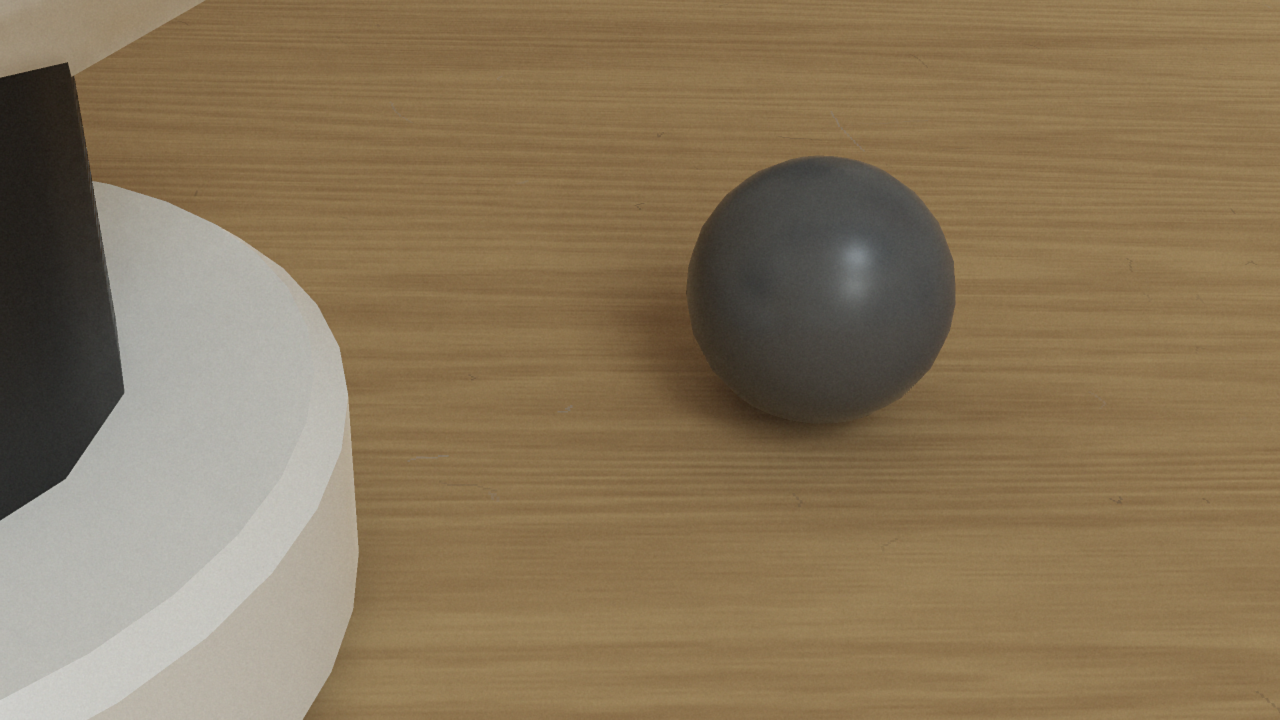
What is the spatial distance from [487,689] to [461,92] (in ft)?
0.605

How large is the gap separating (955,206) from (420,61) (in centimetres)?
13.3

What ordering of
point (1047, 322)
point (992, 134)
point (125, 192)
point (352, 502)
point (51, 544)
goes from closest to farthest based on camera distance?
point (51, 544) < point (352, 502) < point (125, 192) < point (1047, 322) < point (992, 134)

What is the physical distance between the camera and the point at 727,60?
1.207 ft

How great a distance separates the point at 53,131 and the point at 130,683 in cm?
5.8

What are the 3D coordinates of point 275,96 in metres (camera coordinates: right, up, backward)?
(-0.082, 0.060, -0.336)

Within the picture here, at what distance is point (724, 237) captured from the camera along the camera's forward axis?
0.227 metres

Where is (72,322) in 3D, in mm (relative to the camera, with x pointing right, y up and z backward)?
(-64, 4, -167)

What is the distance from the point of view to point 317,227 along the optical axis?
0.289m

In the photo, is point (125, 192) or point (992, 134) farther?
point (992, 134)

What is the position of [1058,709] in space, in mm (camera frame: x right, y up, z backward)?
(55, -46, -196)

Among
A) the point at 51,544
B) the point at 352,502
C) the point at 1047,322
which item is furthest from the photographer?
the point at 1047,322

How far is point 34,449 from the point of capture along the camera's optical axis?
0.537 feet

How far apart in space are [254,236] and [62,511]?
127 mm

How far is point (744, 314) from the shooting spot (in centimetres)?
22.3

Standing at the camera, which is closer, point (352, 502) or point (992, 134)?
point (352, 502)

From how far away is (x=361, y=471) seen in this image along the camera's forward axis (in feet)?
0.750

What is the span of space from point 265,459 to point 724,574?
2.81 inches

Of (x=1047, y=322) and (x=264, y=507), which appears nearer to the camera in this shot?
(x=264, y=507)

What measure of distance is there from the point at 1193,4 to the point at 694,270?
253 mm

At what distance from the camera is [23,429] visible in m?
0.161

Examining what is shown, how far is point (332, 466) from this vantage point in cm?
18.0

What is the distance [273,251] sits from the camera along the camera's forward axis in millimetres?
281
